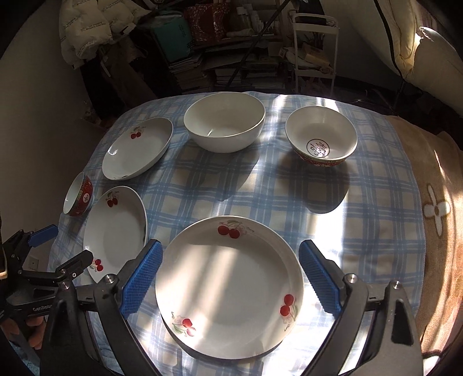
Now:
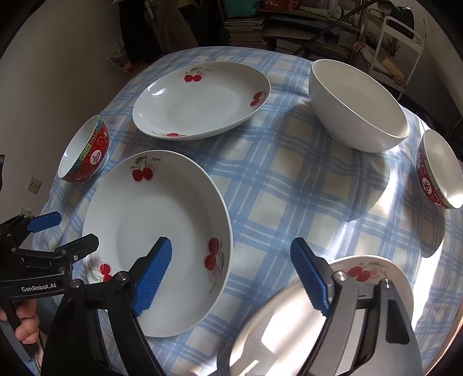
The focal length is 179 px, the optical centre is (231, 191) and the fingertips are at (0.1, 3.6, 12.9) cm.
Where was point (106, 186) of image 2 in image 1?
[94, 213]
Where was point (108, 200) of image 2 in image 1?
[97, 221]
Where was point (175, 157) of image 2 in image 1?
[124, 188]
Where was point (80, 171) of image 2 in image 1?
[78, 207]
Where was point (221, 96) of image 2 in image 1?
[151, 145]
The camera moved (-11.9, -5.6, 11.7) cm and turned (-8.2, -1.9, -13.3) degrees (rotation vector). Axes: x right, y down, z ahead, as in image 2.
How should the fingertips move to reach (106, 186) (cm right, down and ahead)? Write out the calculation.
Match in image 1: (94, 213)
Lens distortion: too large to triangulate
Estimated depth ≈ 18.0 cm
Right of the camera ≈ -15.2 cm
Down from the camera ≈ -0.6 cm
Offset = (right, down, depth) - fingertips = (-15.2, -0.6, 18.0) - (0.1, 3.6, 12.9) = (-15.3, -4.2, 5.1) cm
Is that point where the fingertips would close? no
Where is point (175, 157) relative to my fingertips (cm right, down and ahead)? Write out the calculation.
Match in image 1: (124, 188)
Lens distortion: too large to triangulate
Estimated depth ≈ 16.5 cm
Right of the camera ≈ -5.3 cm
Down from the camera ≈ -3.3 cm
Offset = (right, down, depth) - fingertips = (-5.3, -3.3, 16.5) - (0.1, 3.6, 12.9) = (-5.4, -6.9, 3.6) cm
Is that point where the fingertips would close? no
